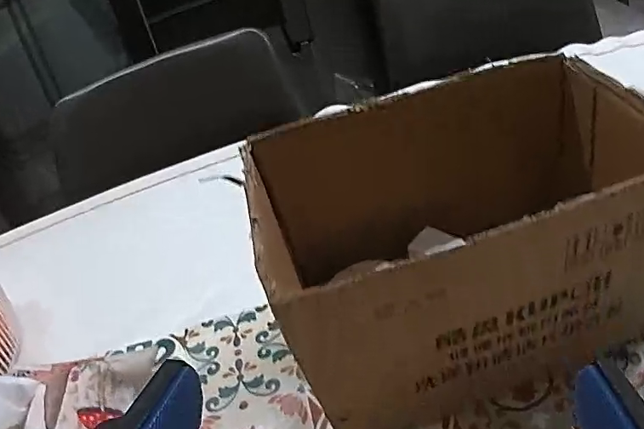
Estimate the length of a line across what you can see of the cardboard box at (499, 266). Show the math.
Physical span ≈ 19.4 cm
Endpoints: (436, 84), (538, 375)
Span in pixels = √((538 - 436)² + (375 - 84)²) = 308 px
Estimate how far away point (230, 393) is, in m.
0.355
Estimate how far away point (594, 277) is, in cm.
25.5
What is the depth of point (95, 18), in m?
1.249
